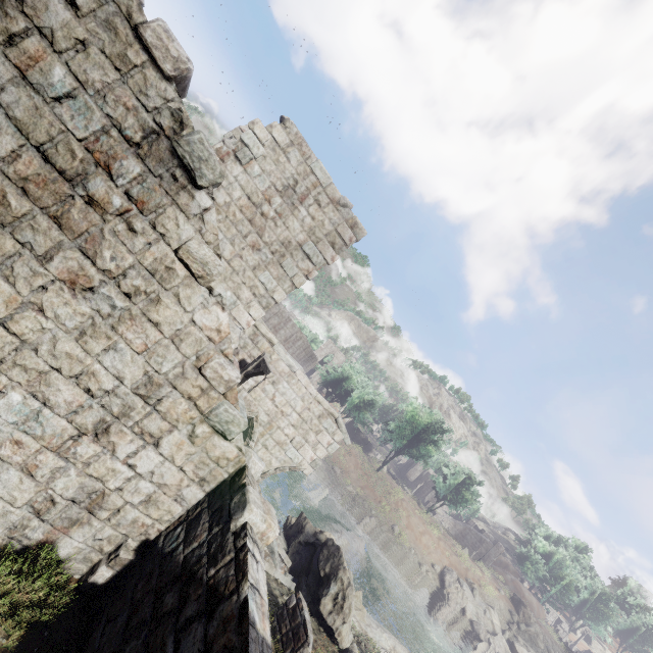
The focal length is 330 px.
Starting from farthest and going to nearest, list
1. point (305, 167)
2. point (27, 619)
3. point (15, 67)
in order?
point (305, 167) → point (27, 619) → point (15, 67)

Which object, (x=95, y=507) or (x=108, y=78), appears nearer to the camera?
(x=108, y=78)

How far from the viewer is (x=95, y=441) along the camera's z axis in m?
5.18

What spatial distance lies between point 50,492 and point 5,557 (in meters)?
1.02

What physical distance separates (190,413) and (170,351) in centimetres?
117

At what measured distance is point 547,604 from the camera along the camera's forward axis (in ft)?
213

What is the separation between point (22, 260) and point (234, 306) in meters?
5.77

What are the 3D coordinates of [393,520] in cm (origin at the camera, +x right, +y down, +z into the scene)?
(840, 2443, 4103)

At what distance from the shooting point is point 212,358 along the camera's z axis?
217 inches

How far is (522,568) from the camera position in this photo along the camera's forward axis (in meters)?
72.2

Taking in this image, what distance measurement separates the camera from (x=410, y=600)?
107 feet

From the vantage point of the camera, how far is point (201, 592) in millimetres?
4426

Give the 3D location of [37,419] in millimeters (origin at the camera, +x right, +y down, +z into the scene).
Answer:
(-4274, 1379, 4824)

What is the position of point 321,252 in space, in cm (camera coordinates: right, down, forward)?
(-15, -235, 1037)

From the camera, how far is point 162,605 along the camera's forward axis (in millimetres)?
4625

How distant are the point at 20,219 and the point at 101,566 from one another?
18.4 ft

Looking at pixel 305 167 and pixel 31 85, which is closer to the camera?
pixel 31 85

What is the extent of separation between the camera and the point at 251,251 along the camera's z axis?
990cm

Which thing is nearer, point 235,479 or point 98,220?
point 98,220

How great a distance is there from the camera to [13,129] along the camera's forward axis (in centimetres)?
402

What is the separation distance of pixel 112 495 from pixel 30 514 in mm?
1111

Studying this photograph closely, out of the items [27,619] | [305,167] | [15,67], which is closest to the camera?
[15,67]

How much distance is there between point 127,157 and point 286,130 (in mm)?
6517
